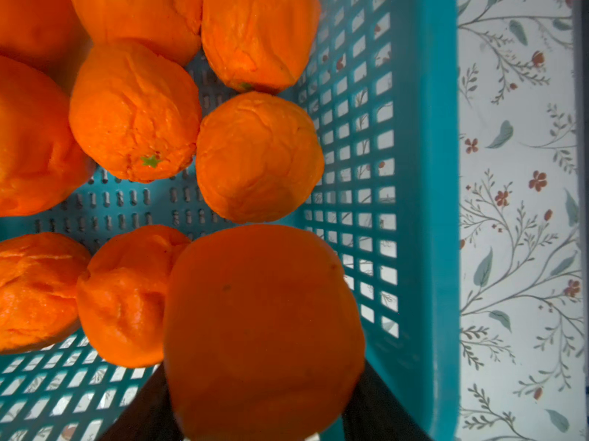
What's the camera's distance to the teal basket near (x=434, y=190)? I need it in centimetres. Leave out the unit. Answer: 9.5
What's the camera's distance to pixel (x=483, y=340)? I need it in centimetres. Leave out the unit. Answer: 23.3
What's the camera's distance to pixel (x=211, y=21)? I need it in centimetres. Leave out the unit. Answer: 12.1
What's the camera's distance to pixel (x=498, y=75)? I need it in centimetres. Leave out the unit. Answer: 22.0
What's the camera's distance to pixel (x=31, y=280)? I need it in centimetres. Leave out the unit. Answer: 11.2
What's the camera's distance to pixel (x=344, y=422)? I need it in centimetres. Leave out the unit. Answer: 8.8
